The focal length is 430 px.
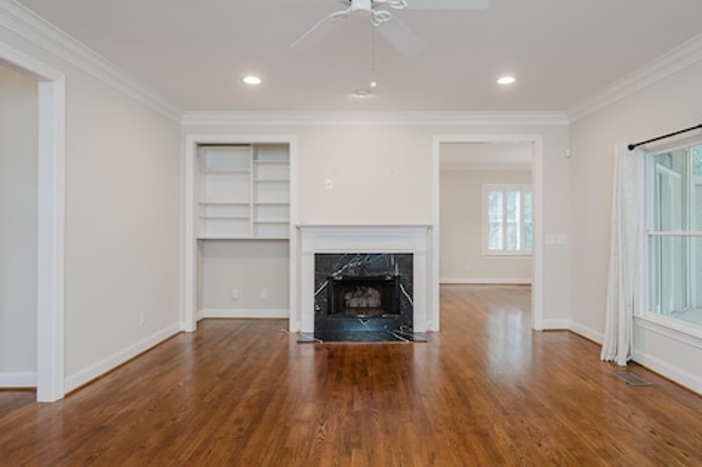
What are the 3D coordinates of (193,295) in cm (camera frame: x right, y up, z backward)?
(-193, -77, -521)

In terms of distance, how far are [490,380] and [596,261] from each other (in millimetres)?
2054

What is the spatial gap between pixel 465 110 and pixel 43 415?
4.85 metres

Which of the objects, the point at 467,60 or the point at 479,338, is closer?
the point at 467,60

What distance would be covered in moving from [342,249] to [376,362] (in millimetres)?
1515

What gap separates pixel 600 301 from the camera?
4.50 metres

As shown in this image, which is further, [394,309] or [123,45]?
[394,309]

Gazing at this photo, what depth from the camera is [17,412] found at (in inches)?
111

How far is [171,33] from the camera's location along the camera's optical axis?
10.3ft

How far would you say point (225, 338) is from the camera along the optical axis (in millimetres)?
4781

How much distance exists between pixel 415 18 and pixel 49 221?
9.63 feet

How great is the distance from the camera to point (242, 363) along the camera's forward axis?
3.88 metres

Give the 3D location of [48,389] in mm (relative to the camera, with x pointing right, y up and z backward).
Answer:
(-2168, -1116, -3029)

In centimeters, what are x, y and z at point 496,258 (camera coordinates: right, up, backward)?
(330, -58, -967)

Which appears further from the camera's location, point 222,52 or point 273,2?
point 222,52

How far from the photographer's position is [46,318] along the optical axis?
305cm

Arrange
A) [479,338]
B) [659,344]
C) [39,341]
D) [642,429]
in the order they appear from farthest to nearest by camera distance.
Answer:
1. [479,338]
2. [659,344]
3. [39,341]
4. [642,429]

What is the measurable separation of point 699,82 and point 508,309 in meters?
4.15

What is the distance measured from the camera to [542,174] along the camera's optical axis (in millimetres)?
5207

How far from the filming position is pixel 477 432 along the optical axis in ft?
8.33

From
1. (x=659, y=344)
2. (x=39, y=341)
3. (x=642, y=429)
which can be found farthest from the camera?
(x=659, y=344)

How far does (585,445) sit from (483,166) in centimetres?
805

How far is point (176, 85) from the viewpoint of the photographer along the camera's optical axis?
423 cm
